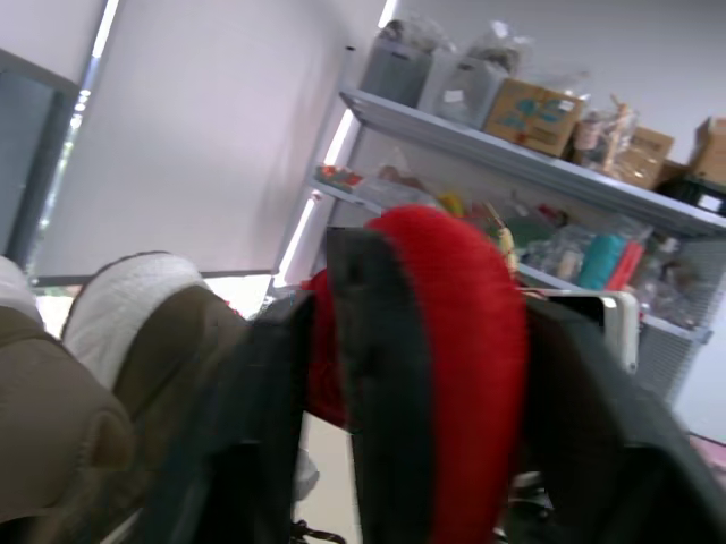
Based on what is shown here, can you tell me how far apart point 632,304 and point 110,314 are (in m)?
0.263

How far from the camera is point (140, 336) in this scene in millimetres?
245

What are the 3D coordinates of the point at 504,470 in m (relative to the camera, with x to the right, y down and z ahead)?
(0.021, 0.030, 0.068)

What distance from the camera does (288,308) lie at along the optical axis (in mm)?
85

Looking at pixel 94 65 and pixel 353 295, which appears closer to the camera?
pixel 353 295

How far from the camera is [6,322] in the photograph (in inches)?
5.94

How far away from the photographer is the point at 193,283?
0.278 m

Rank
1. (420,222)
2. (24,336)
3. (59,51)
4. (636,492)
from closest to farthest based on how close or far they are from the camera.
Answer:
(636,492)
(420,222)
(24,336)
(59,51)

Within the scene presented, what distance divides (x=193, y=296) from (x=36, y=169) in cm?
87.4

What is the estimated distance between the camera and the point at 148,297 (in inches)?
9.95

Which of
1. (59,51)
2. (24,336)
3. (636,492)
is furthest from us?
(59,51)

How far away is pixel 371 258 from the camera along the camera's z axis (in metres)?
0.078

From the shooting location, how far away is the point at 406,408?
6.5cm

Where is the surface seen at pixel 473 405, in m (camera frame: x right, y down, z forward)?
(0.016, 0.020, 0.066)

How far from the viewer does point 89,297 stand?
9.72 inches

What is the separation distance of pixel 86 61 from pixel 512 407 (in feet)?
3.860

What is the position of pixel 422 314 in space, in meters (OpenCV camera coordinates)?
(0.009, 0.007, 0.070)

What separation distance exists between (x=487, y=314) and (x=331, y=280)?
0.031 m

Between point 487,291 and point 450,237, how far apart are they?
12 mm

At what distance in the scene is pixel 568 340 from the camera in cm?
7.0

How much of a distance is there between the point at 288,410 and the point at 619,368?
0.052 meters

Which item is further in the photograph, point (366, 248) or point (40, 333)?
point (40, 333)

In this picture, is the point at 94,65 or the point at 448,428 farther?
the point at 94,65
